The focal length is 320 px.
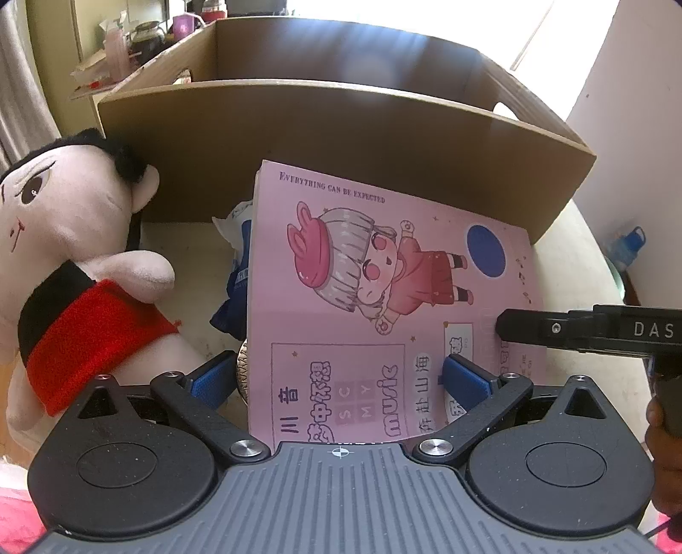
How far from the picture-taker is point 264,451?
0.061m

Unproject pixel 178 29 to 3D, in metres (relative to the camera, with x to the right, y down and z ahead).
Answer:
(-0.380, -0.565, 0.475)

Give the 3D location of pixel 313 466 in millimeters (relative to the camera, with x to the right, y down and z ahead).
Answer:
(-7, 37, 56)

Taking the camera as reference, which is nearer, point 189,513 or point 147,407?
point 189,513

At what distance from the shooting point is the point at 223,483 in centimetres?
4.9

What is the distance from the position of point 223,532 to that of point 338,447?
32 millimetres

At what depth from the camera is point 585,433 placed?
0.178 ft

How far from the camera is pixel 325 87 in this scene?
14.0cm

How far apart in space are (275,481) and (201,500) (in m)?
0.015

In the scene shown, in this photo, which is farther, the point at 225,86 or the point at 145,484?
the point at 225,86

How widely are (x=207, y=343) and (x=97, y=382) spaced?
0.093 meters

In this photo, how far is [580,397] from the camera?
74mm

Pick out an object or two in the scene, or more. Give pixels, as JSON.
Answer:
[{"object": "plush doll", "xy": [73, 264]}, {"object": "open cardboard box", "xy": [324, 141]}, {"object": "pink notebook", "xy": [375, 298]}, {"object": "blue bottle", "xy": [629, 245]}]

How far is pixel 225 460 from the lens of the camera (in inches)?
2.31

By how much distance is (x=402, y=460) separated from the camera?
2.28 inches

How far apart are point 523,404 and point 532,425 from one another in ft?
0.065

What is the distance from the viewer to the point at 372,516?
0.043 meters

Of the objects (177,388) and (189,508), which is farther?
(177,388)
